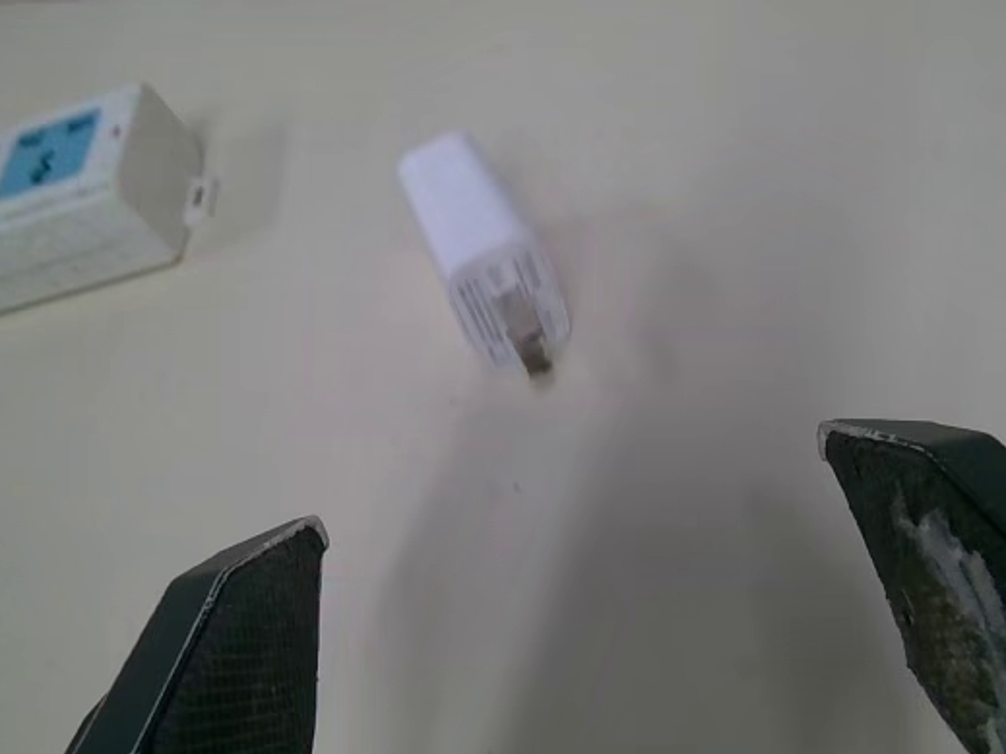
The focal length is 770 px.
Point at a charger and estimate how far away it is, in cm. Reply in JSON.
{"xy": [483, 278], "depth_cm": 15.8}
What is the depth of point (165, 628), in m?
0.070
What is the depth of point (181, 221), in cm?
22.6
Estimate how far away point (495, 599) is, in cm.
14.9
